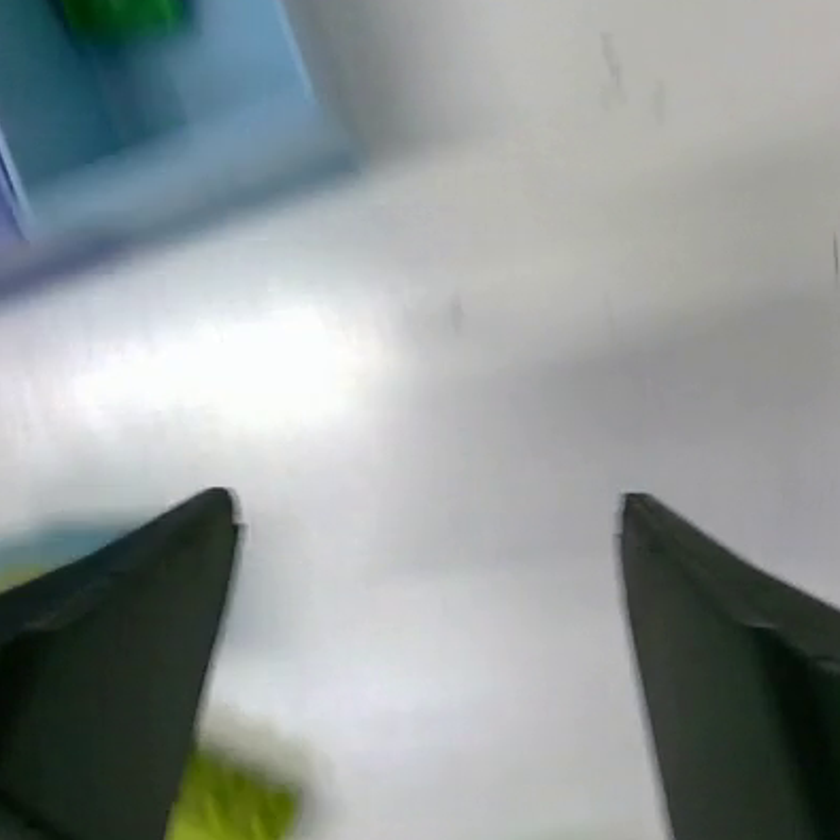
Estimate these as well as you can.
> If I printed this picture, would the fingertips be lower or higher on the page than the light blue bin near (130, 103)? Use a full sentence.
The fingertips are lower in the picture.
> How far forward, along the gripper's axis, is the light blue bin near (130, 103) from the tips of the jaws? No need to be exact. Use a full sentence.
Counting only the direction the gripper points, the light blue bin near (130, 103) is ahead of the jaw tips by 15 cm.
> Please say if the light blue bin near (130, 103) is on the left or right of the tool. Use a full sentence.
Relative to my fingers, the light blue bin near (130, 103) is on my left.
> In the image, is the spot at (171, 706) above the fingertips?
No.
